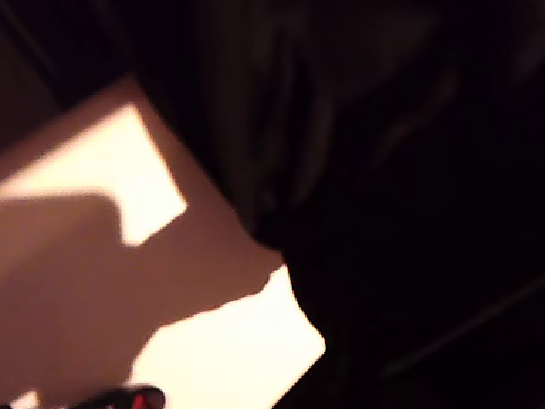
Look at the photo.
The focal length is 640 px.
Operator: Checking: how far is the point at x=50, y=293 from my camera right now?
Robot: Its depth is about 204 millimetres.
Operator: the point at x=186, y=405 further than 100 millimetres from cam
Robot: Yes
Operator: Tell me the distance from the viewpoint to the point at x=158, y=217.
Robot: 203 millimetres from the camera.
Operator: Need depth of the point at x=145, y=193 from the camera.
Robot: 199 millimetres, roughly.
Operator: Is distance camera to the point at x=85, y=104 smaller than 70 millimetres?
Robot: No
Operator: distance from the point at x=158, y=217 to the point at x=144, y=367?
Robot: It's about 56 millimetres.
